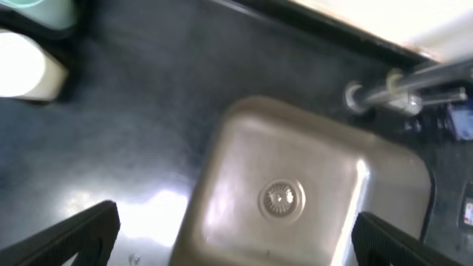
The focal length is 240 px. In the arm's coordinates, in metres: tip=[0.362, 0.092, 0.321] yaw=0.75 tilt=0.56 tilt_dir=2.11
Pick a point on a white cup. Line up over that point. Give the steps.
White cup: pixel (33, 74)
Spot straight below the gripper: (212, 164)
Gap right in the image ≈ -0.228 m
Gap up in the image ≈ 0.114 m
Image right, in the arm's axes = (cos(yaw), sin(yaw)) = (cos(0.75), sin(0.75)) = (0.732, 0.682)
Image up, in the arm's axes = (-sin(yaw), cos(yaw)) = (-0.682, 0.732)
Move = gap right × image right + gap up × image up = -0.228 × (0.732, 0.682) + 0.114 × (-0.682, 0.732) = (-0.245, -0.072) m
New position = tip + move = (0.362, 0.092) + (-0.245, -0.072) = (0.117, 0.020) m
Length of the move = √((-0.245)² + (-0.072)²) = 0.255 m
Lined up to begin with (within 0.02 m)? 0.255 ≥ 0.02, so no
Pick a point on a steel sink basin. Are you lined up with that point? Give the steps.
Steel sink basin: pixel (301, 171)
Spot straight below the gripper: (212, 164)
Gap right in the image ≈ 0.158 m
Gap up in the image ≈ -0.009 m
Image right, in the arm's axes = (cos(yaw), sin(yaw)) = (cos(0.75), sin(0.75)) = (0.732, 0.682)
Image up, in the arm's axes = (-sin(yaw), cos(yaw)) = (-0.682, 0.732)
Move = gap right × image right + gap up × image up = 0.158 × (0.732, 0.682) + (-0.009) × (-0.682, 0.732) = (0.122, 0.101) m
New position = tip + move = (0.362, 0.092) + (0.122, 0.101) = (0.484, 0.193) m
Length of the move = √(0.122² + 0.101²) = 0.158 m
Lined up (within 0.02 m)? 0.158 ≥ 0.02, so no
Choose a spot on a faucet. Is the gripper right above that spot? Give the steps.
Faucet: pixel (395, 94)
Spot straight below the gripper: (212, 164)
Gap right in the image ≈ 0.251 m
Gap up in the image ≈ 0.111 m
Image right, in the arm's axes = (cos(yaw), sin(yaw)) = (cos(0.75), sin(0.75)) = (0.732, 0.682)
Image up, in the arm's axes = (-sin(yaw), cos(yaw)) = (-0.682, 0.732)
Move = gap right × image right + gap up × image up = 0.251 × (0.732, 0.682) + 0.111 × (-0.682, 0.732) = (0.108, 0.252) m
New position = tip + move = (0.362, 0.092) + (0.108, 0.252) = (0.470, 0.344) m
Length of the move = √(0.108² + 0.252²) = 0.274 m
Lined up (within 0.02 m)? 0.274 ≥ 0.02, so no
